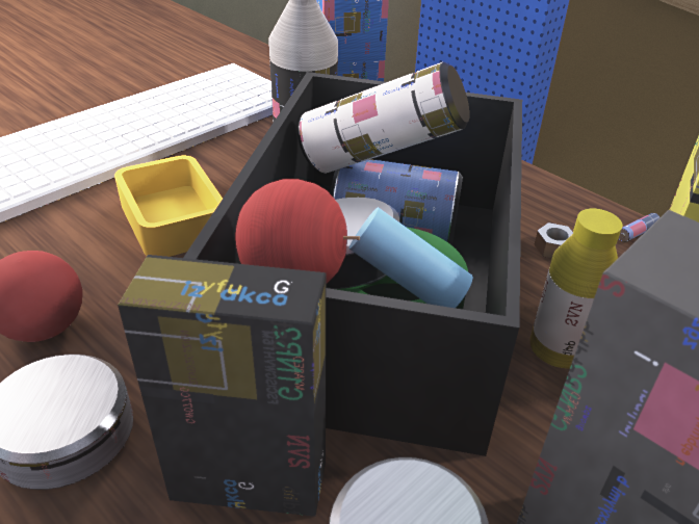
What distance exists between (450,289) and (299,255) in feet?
0.344

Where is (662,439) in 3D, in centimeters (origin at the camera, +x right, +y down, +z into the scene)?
(12.6, 7.1, 25.9)

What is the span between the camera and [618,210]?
2.193ft

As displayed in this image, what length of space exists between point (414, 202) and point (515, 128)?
104mm

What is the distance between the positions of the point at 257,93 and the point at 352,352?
0.504m

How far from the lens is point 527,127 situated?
199.0cm

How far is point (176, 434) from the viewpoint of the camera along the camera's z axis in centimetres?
36.4

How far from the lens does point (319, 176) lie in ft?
2.223

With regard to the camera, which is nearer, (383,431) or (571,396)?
(571,396)

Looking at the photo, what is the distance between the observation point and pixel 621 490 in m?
0.288

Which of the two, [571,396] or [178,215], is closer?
[571,396]

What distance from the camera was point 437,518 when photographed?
0.269 metres

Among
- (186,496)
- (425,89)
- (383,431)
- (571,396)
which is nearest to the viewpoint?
(571,396)

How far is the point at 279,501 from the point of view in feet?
1.294

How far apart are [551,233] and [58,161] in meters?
0.490

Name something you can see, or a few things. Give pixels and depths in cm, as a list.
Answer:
- bottle (573, 286): 45.0 cm
- tray (165, 201): 65.3 cm
- nut (551, 238): 62.1 cm
- box (232, 380): 33.0 cm

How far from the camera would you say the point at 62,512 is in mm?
403

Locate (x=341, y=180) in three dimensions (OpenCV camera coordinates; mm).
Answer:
(-6, -70, 565)
